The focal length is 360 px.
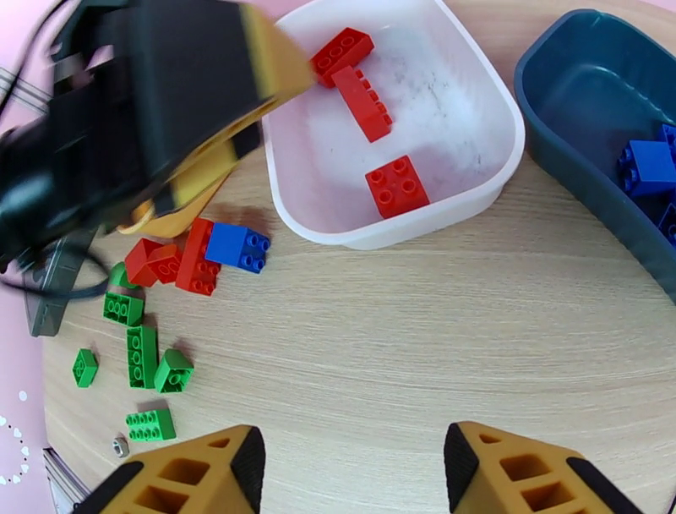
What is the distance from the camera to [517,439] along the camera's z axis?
0.242ft

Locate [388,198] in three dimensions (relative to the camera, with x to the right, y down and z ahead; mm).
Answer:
(24, -42, 219)

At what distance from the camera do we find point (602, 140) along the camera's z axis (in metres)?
0.21

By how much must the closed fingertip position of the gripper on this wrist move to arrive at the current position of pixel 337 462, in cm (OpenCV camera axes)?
(-1.1, 9.6, 14.4)

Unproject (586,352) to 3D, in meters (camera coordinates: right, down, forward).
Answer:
(0.157, 0.056, 0.189)

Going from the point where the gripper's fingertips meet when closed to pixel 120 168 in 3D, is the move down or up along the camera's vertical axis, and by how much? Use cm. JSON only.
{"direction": "up", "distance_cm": 7.4}

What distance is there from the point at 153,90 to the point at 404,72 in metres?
0.26

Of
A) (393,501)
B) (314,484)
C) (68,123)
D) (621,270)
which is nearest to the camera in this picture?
(68,123)

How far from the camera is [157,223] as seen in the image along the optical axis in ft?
0.96

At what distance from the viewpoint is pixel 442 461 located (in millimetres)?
209

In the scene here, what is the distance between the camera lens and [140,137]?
3.00 inches

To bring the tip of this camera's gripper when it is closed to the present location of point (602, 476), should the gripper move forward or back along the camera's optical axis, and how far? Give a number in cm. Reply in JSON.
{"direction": "back", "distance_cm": 4.0}

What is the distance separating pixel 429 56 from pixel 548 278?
217 mm

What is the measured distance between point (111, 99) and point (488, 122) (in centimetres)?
23.6

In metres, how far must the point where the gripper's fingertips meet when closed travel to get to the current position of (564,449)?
0.06

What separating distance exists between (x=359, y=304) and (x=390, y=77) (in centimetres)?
20.0

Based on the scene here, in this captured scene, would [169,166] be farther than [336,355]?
No

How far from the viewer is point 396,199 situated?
21.9 cm

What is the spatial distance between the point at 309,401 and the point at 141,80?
0.24 metres

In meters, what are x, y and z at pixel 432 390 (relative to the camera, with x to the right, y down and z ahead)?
(0.056, 0.083, 0.223)

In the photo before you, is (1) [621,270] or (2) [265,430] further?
(2) [265,430]

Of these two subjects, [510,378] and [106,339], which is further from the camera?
[106,339]

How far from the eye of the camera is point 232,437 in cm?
7.9

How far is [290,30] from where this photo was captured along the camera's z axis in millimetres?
276

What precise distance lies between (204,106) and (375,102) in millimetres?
203

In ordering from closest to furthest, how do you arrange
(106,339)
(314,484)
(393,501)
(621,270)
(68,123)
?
1. (68,123)
2. (621,270)
3. (393,501)
4. (314,484)
5. (106,339)

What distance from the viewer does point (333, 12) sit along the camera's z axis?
0.27 metres
